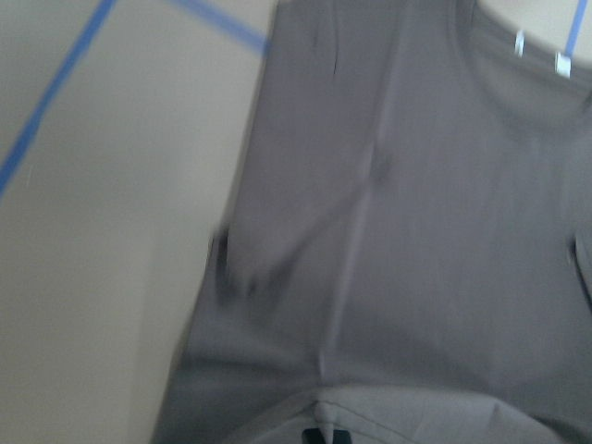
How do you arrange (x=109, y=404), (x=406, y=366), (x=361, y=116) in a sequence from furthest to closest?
1. (x=361, y=116)
2. (x=406, y=366)
3. (x=109, y=404)

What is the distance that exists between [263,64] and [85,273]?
21.3 centimetres

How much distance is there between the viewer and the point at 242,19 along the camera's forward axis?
1.176ft

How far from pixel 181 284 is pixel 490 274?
26.9 cm

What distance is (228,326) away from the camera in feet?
1.018

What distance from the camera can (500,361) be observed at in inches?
14.74

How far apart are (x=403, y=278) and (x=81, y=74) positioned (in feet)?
0.974

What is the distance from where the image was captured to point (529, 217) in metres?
0.408

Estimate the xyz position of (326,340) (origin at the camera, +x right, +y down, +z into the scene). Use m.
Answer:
(0.022, 0.088, 0.327)

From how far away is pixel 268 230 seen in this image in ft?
1.088

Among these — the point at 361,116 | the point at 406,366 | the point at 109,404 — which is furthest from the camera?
the point at 361,116

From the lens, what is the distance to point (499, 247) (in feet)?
1.294

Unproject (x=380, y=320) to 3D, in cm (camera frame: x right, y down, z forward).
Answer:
(6.8, 7.7, 34.6)

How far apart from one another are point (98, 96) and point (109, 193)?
74 millimetres

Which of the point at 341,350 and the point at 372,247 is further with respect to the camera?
the point at 372,247

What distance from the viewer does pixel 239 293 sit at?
1.040 feet

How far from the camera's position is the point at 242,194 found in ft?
1.098

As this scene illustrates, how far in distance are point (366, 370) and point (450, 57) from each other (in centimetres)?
29.6

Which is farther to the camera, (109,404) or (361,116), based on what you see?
(361,116)

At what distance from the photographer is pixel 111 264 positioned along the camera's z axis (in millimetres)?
302

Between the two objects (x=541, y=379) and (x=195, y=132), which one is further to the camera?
(x=541, y=379)

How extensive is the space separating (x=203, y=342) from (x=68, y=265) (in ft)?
0.349

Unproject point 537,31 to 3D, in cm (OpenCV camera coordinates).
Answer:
(25.0, -20.0, 44.4)
